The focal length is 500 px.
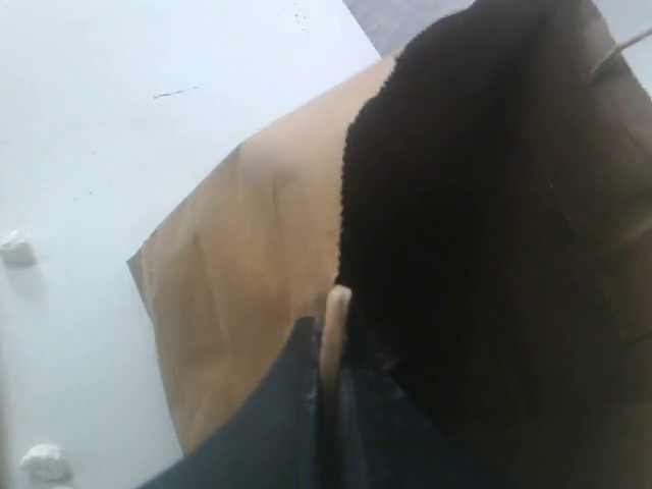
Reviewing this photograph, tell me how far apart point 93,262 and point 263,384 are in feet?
1.017

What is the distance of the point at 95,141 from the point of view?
1.307 feet

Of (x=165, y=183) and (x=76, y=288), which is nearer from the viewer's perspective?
(x=76, y=288)

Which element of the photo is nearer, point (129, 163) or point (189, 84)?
point (129, 163)

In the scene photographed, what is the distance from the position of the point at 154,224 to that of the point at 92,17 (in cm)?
21.0

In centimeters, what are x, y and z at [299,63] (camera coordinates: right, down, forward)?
(-2.7, -16.8, 53.1)

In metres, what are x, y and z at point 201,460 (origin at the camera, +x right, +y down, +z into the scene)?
(-0.016, 0.030, 0.064)

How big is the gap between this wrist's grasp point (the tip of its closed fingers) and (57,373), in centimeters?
26.6

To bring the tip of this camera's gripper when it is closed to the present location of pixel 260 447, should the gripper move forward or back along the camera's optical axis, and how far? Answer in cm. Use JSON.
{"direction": "back", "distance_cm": 5.2}

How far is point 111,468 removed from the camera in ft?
1.007

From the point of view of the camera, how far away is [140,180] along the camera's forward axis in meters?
0.398

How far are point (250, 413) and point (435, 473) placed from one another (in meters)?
0.030

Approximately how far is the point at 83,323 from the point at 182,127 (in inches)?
7.24

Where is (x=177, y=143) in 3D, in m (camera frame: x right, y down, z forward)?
(-0.125, -0.068, 0.428)

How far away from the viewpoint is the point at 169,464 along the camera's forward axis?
32.0 cm

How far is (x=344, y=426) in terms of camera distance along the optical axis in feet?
0.258

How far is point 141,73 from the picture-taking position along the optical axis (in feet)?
1.460

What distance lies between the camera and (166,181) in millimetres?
407

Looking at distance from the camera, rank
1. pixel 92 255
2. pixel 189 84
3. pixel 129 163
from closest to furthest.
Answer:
pixel 92 255
pixel 129 163
pixel 189 84

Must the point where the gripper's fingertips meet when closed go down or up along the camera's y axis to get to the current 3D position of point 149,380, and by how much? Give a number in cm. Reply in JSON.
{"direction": "down", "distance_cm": 7.3}

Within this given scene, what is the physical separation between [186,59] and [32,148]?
163 mm

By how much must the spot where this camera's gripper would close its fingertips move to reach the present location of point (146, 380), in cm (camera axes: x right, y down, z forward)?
(-11.8, 7.2, 21.5)

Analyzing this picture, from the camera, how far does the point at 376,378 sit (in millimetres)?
89

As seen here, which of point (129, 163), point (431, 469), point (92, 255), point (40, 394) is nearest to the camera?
point (431, 469)

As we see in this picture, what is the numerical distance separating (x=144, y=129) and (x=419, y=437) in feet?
1.315

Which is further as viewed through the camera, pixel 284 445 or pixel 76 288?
pixel 76 288

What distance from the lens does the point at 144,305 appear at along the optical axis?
1.164 feet
